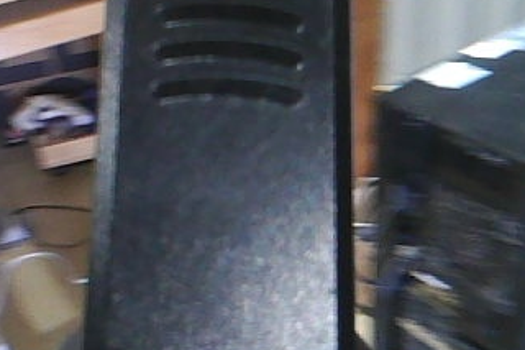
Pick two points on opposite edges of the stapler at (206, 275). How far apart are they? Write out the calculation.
Actual span ≈ 3.2 cm
Edges: (91, 275), (351, 275)
Span in the image = 351 - 91 = 260 px
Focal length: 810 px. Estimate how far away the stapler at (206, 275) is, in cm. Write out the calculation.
Depth = focal length × actual span / span in the image = 810 × 3.2 / 260 = 10.0 cm
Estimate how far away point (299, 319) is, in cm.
9.8
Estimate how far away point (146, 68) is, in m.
0.111
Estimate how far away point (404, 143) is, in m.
1.104
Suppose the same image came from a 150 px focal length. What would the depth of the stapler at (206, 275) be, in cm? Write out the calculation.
Depth = focal length × actual span / span in the image = 150 × 3.2 / 260 = 1.8 cm
